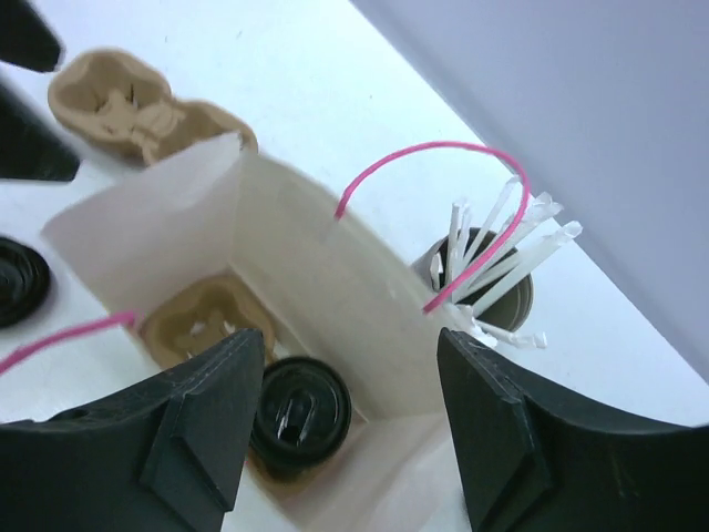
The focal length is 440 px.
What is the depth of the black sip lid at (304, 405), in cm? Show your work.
Physical size ≈ 9.0 cm
Edges: (291, 476), (314, 359)
Size in the image = √((314 − 291)² + (476 − 359)²) = 119 px
Distance = focal length × physical size ÷ size in the image = 440 × 9.0 ÷ 119 = 33.3 cm
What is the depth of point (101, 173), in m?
0.48
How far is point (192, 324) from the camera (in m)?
0.43
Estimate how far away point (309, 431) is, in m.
0.34
